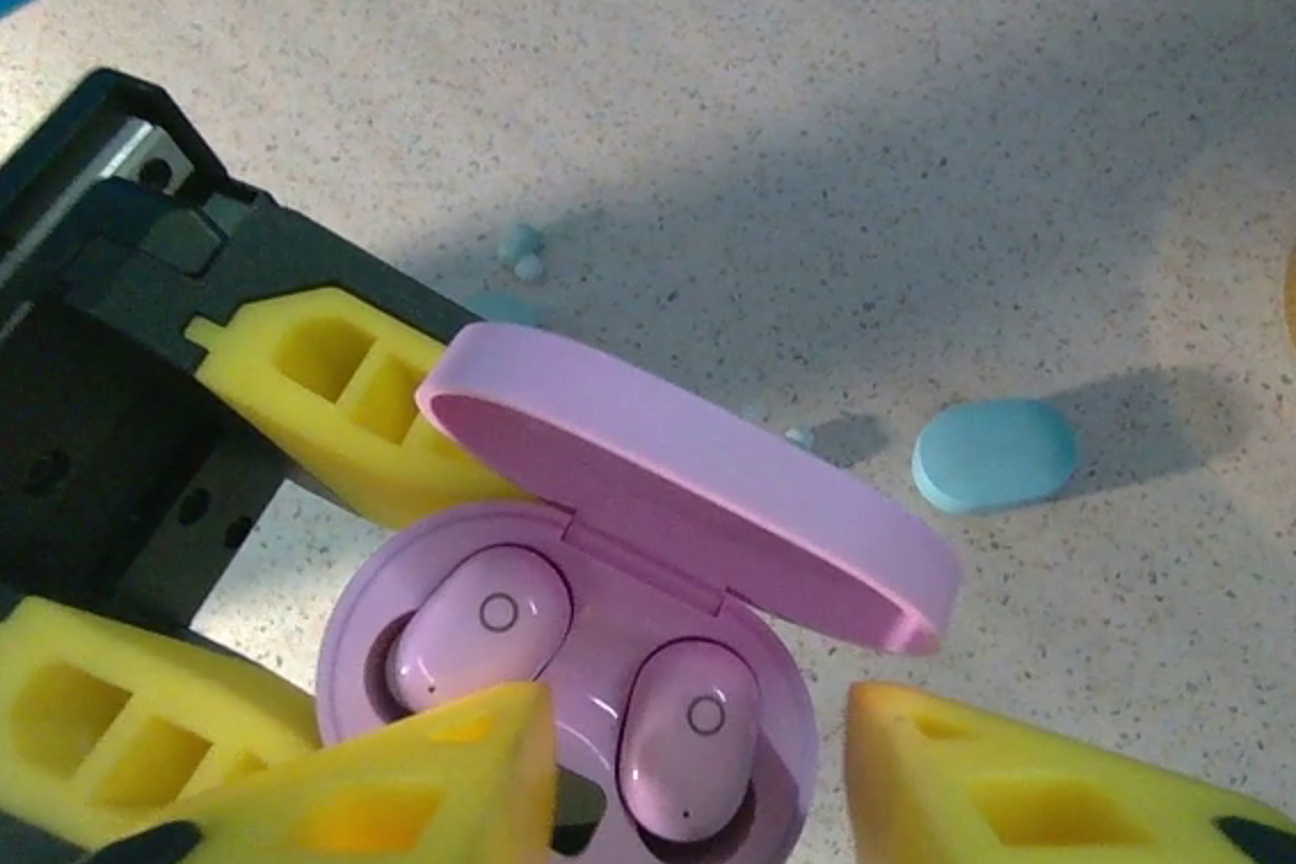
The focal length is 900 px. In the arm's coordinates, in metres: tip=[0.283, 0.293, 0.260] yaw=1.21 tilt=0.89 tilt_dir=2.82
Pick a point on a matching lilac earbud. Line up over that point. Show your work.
Matching lilac earbud: pixel (691, 728)
Where the gripper would land: (701, 730)
Offset right in the picture ≈ -0.001 m
Offset up in the picture ≈ 0.001 m
Picture right, in the arm's axes = (cos(yaw), sin(yaw)) = (cos(1.21), sin(1.21)) = (0.353, 0.936)
Picture up, in the arm's axes = (-sin(yaw), cos(yaw)) = (-0.936, 0.353)
Move = offset right × picture right + offset up × picture up = -0.001 × (0.353, 0.936) + 0.001 × (-0.936, 0.353) = (-0.001, -0.001) m
Goal = tip + move = (0.283, 0.293) + (-0.001, -0.001) = (0.282, 0.292) m
Distance to move = √((-0.001)² + (-0.001)²) = 0.001 m
Lined up before the move (within 0.02 m)? 0.001 < 0.02, so yes
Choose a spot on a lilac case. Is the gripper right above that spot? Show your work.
Lilac case: pixel (680, 517)
Where the gripper would land: (701, 730)
Offset right in the picture ≈ -0.003 m
Offset up in the picture ≈ 0.024 m
Picture right, in the arm's axes = (cos(yaw), sin(yaw)) = (cos(1.21), sin(1.21)) = (0.353, 0.936)
Picture up, in the arm's axes = (-sin(yaw), cos(yaw)) = (-0.936, 0.353)
Move = offset right × picture right + offset up × picture up = -0.003 × (0.353, 0.936) + 0.024 × (-0.936, 0.353) = (-0.024, 0.006) m
Goal = tip + move = (0.283, 0.293) + (-0.024, 0.006) = (0.259, 0.299) m
Distance to move = √((-0.024)² + 0.006²) = 0.025 m
Lined up (within 0.02 m)? 0.025 ≥ 0.02, so no
